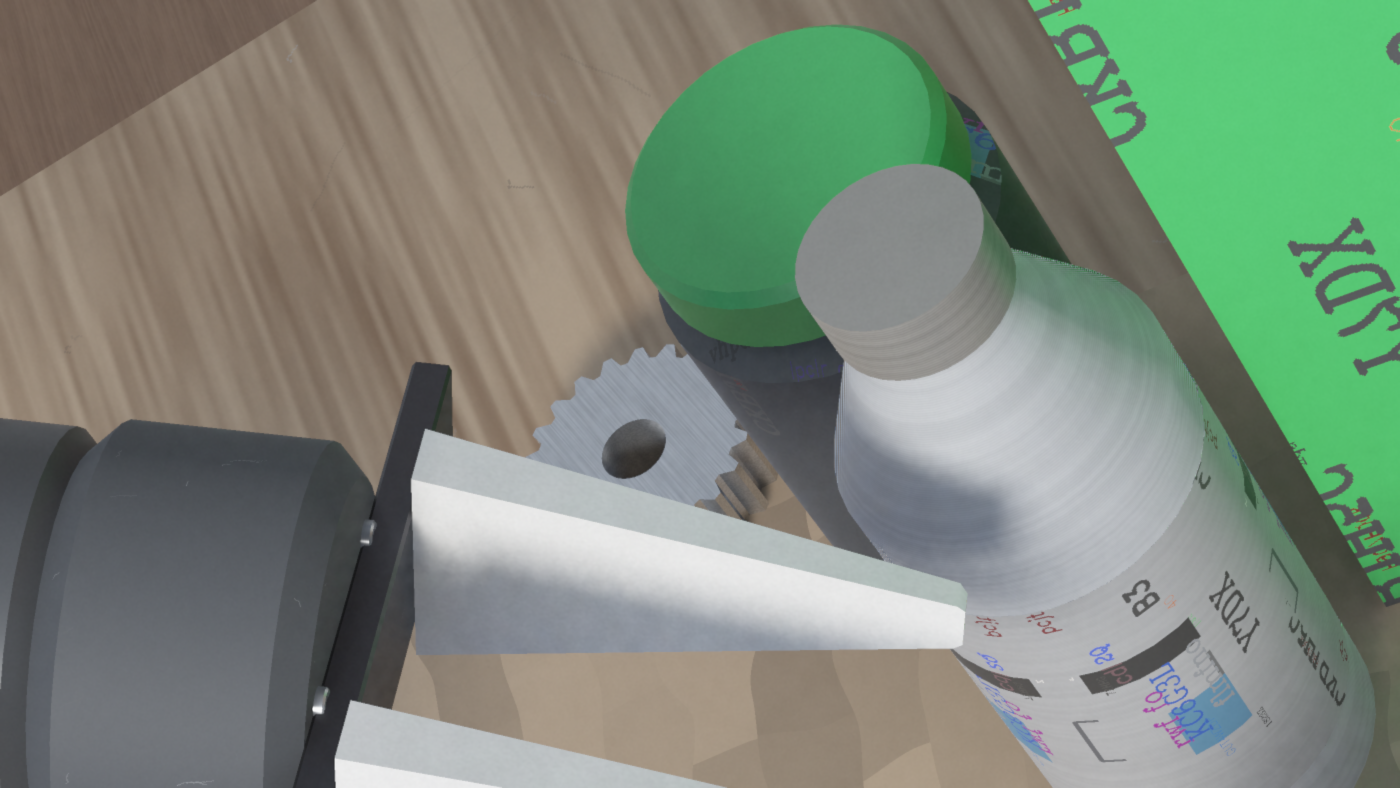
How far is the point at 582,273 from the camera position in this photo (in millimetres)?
863

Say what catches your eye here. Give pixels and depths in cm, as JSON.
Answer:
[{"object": "bottle", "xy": [1073, 505], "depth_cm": 64.1}]

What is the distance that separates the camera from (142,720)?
57.3 centimetres

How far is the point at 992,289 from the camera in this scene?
626mm

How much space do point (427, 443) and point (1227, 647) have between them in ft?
0.46

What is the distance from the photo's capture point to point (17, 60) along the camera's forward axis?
7.844 ft

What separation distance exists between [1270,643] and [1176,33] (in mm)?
115

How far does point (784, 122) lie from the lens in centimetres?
71.6

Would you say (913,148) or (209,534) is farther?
(913,148)

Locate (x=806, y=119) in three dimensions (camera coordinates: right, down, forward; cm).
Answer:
(1.8, -4.6, 71.4)

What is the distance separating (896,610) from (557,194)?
0.28m

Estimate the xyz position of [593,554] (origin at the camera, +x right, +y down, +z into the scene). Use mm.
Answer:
(-15, 23, 613)

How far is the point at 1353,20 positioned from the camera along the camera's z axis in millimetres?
622

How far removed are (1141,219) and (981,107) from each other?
1.96 inches

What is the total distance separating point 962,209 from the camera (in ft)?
2.06

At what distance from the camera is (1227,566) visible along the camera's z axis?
2.196 ft

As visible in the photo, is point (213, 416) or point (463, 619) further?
point (213, 416)

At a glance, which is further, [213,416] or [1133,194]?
[213,416]
